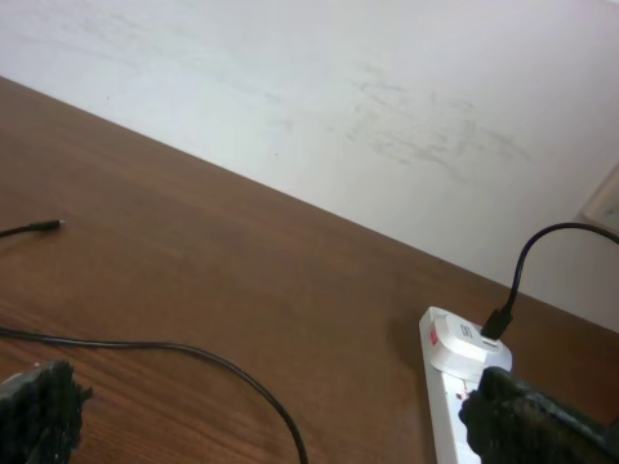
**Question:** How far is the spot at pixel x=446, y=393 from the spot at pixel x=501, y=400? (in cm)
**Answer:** 29.1

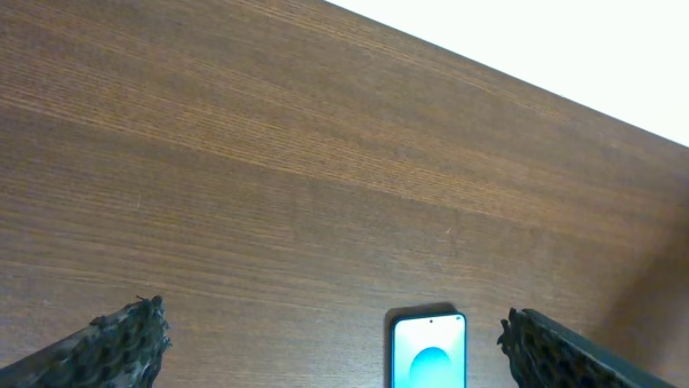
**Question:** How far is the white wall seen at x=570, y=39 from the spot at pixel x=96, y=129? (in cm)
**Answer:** 41.8

